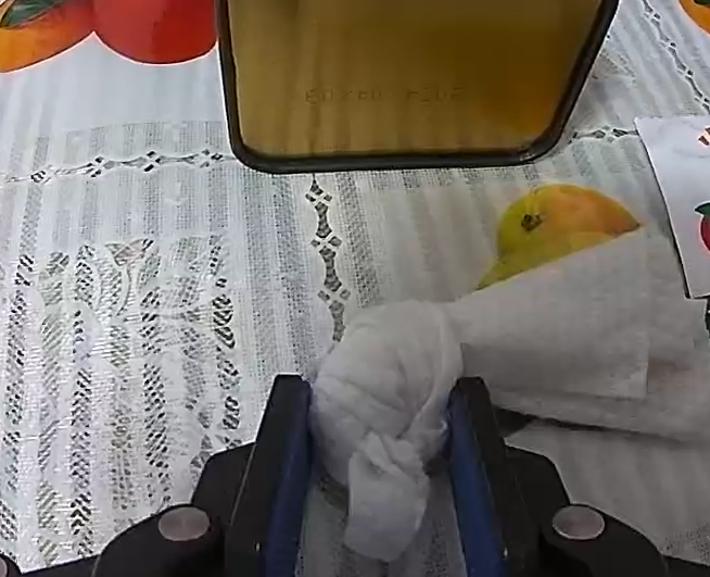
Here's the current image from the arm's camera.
distance from camera to the crumpled white tissue near (x=389, y=430) (centimeters)	11.4
the spot at (x=490, y=199) range from camera (centimeters)	16.0
closer one (the spot at (x=354, y=372), the spot at (x=688, y=9))	spot at (x=354, y=372)
the spot at (x=248, y=403) depth from viewpoint (centimeters)	13.0
lens-to-spot at (x=51, y=303) distance (centimeters)	13.8
distance camera to the spot at (x=45, y=376) (centimeters)	12.9
